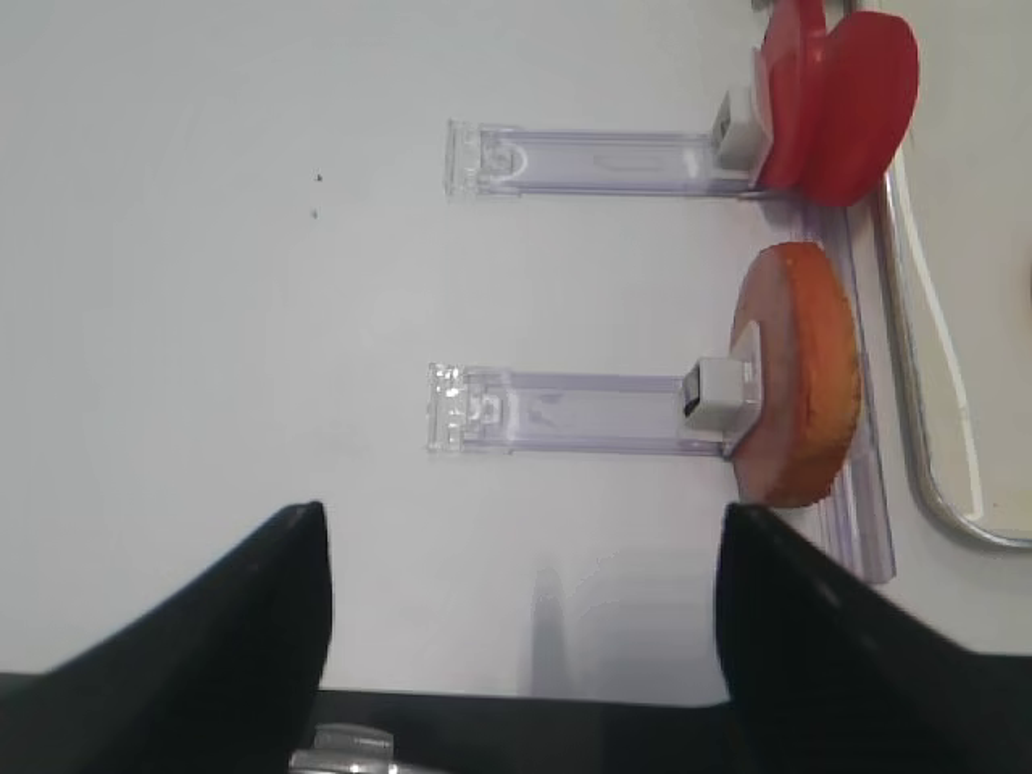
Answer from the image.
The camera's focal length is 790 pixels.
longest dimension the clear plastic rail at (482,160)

close to 13 centimeters

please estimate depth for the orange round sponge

I'd estimate 25 centimeters.

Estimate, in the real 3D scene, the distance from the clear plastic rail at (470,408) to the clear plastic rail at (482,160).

Around 13 centimeters, point to point.

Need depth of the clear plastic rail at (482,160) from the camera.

The depth is 39 centimeters.

